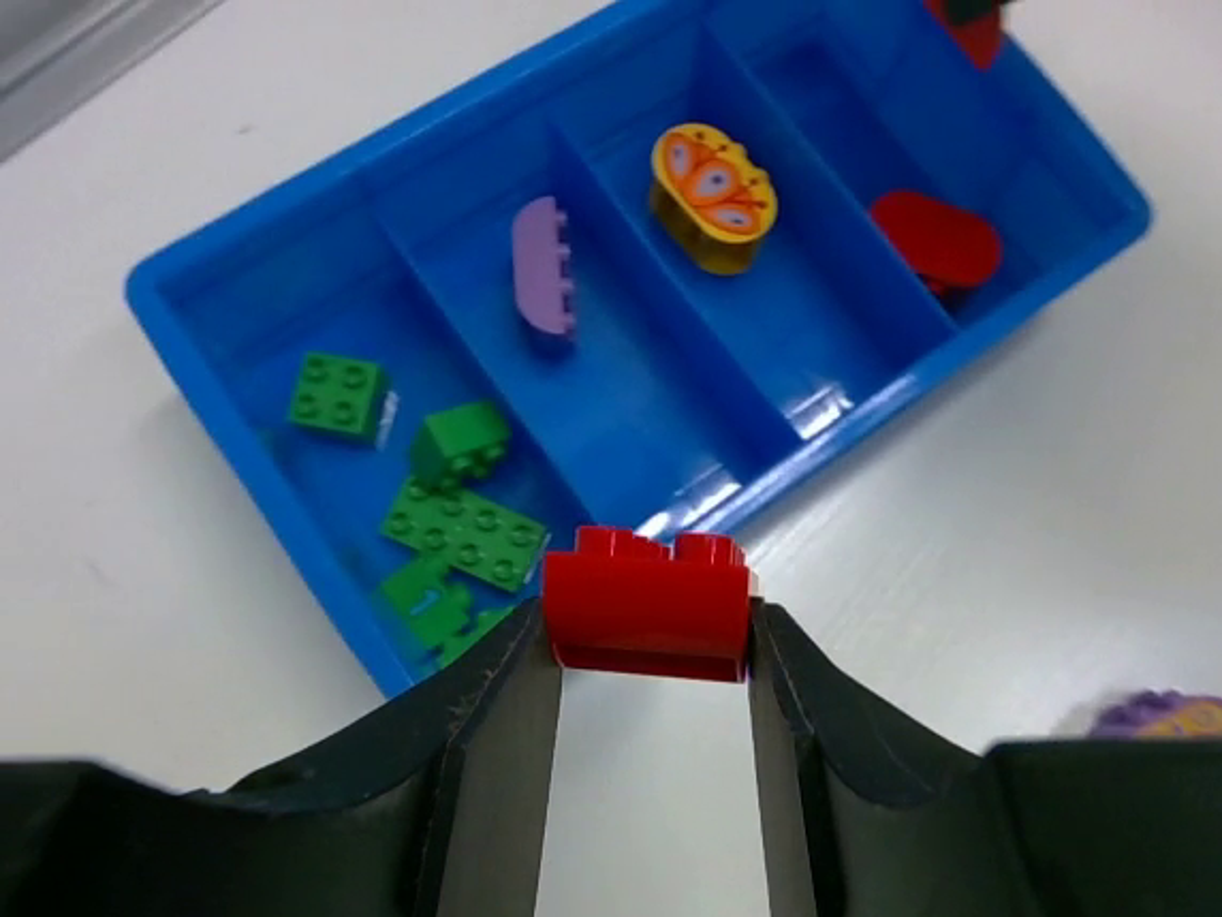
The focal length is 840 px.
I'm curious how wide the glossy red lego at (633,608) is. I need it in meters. 0.022
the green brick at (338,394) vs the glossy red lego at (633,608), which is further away green brick
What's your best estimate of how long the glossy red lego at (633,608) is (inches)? 1.3
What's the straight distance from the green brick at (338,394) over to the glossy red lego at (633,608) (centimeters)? 26.5
